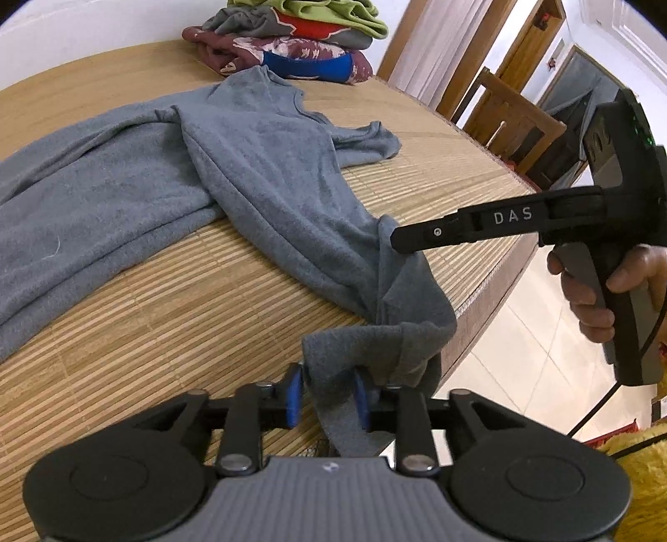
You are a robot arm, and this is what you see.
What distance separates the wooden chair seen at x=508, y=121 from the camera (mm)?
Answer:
996 millimetres.
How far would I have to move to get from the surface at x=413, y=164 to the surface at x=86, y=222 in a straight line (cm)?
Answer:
41.2 centimetres.
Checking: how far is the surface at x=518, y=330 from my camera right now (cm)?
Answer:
151.9 centimetres.
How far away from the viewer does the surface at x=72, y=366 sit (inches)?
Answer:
5.4 inches.
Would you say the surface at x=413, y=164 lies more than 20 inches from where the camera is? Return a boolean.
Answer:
False
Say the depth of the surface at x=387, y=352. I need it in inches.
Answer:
5.6 inches.
